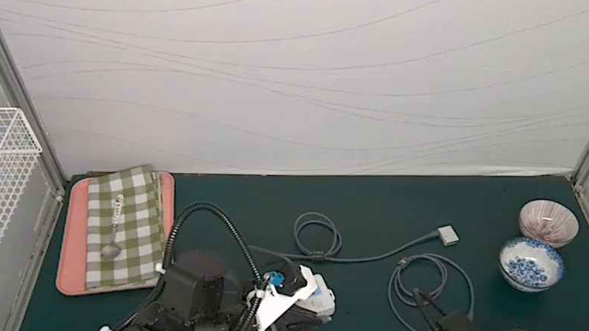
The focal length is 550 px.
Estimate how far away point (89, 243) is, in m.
1.094
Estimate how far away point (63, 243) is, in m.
1.096
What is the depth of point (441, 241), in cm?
113.0
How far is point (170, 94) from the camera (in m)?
1.112
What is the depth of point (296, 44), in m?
1.004
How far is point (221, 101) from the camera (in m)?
1.163
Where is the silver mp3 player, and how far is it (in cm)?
(449, 236), 111.8 cm
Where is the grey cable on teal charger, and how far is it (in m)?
(317, 235), 1.117 m
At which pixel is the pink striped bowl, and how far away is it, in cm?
(554, 223), 111.9 cm
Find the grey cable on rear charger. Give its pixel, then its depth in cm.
(437, 260), 110.1 cm
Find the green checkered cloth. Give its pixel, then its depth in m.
(125, 206), 1.178 m
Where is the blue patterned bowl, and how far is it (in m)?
(530, 265), 1.072 m
